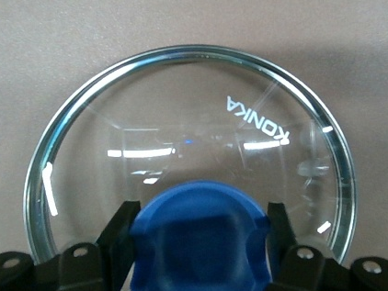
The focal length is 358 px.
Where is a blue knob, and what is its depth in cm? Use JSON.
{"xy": [195, 248], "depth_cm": 14.1}
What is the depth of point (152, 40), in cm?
19.6
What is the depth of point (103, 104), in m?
0.19
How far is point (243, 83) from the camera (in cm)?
19.1
